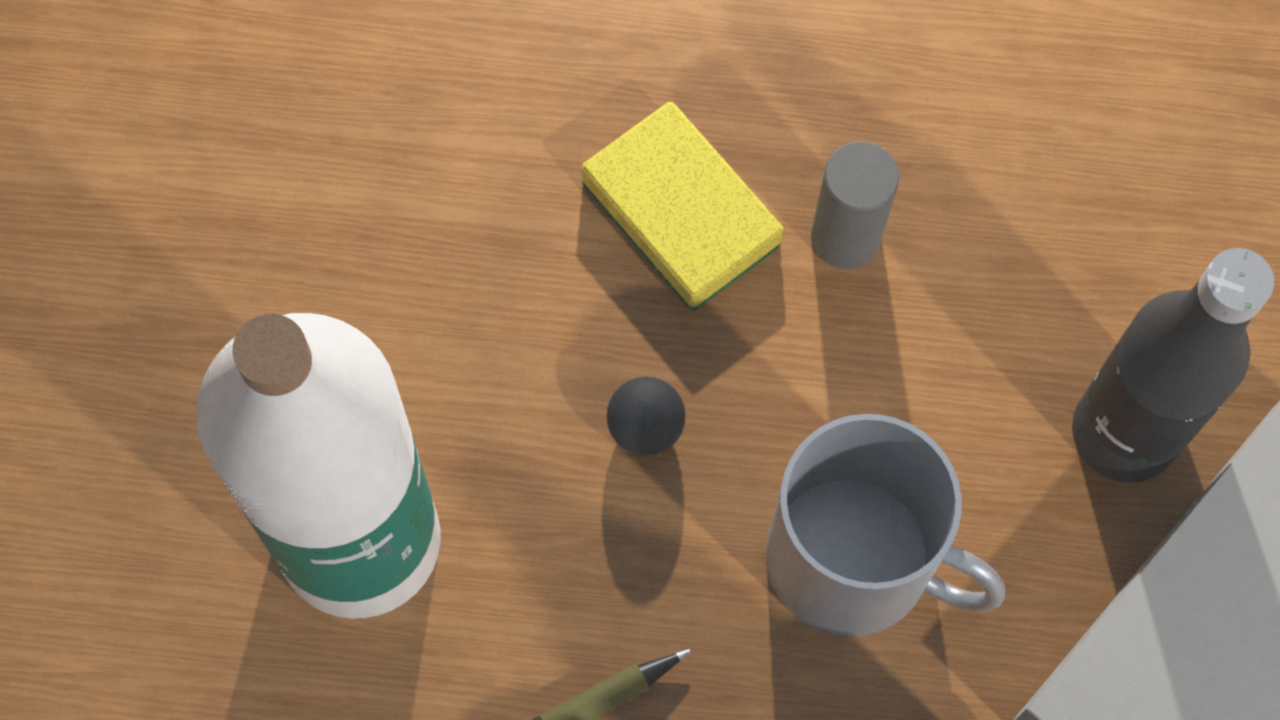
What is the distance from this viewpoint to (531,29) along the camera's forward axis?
126.1cm

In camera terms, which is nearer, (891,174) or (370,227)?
(891,174)

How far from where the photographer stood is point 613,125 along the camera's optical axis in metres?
1.241

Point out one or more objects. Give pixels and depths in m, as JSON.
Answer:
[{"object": "sponge", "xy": [681, 206], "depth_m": 1.197}]

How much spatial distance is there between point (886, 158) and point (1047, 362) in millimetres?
155

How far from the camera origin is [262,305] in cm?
120.4

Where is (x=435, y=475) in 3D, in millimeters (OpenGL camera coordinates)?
(-111, -63, -1173)

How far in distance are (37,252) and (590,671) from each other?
393 mm

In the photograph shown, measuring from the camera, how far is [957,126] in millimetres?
1243

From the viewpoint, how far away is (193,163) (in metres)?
1.231

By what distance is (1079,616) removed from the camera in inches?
45.28

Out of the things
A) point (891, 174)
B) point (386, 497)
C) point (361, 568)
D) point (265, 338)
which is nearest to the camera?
point (265, 338)

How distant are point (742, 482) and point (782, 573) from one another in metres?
0.079

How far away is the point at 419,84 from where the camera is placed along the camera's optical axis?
1249 millimetres

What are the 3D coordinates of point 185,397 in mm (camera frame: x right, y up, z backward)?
(-250, -21, -1186)

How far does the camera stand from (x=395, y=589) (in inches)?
43.91

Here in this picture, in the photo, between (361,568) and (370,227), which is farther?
(370,227)

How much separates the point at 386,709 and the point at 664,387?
0.224 meters
